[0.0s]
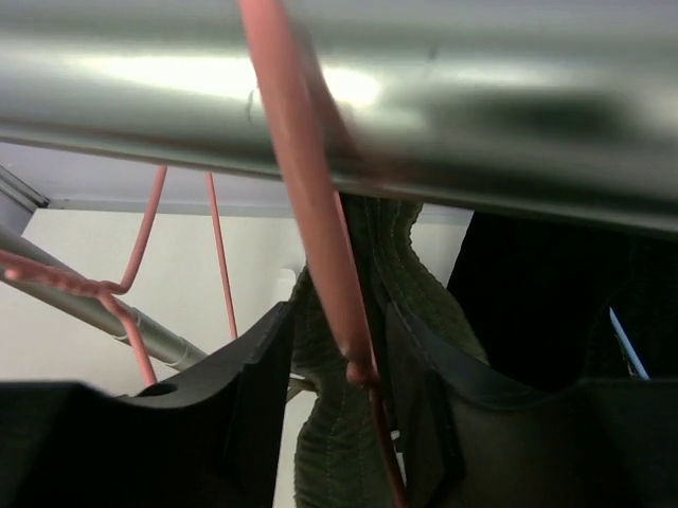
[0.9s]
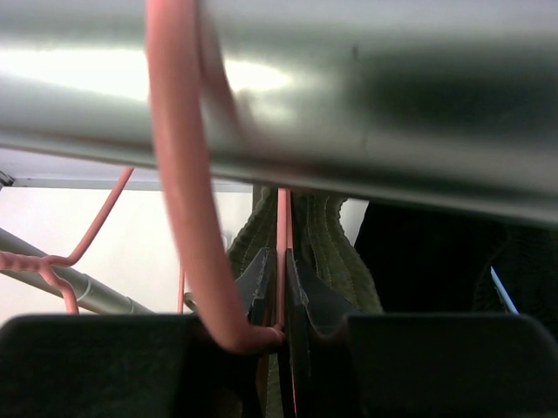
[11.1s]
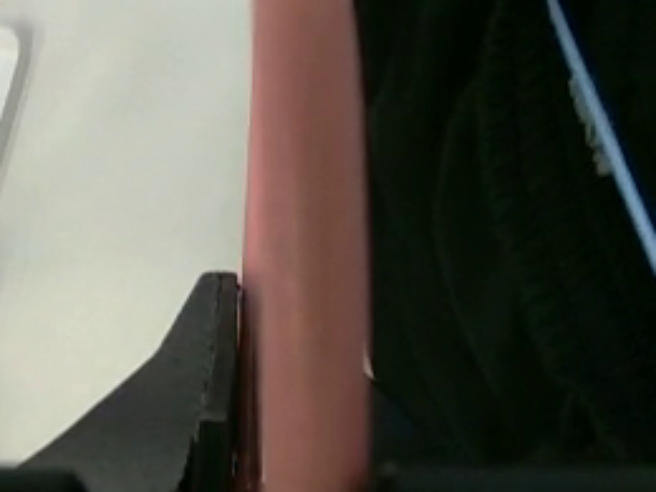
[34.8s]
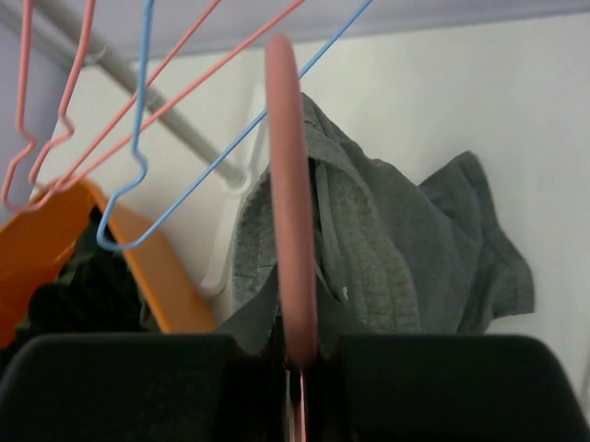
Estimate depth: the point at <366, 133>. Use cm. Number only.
56.6
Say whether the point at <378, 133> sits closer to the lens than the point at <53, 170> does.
Yes
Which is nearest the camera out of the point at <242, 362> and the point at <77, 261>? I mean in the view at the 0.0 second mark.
point at <242, 362>
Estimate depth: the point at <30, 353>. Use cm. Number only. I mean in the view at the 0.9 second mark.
3.2
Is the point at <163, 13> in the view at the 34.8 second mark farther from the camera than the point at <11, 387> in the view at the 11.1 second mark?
Yes
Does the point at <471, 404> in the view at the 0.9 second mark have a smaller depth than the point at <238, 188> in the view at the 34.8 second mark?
Yes
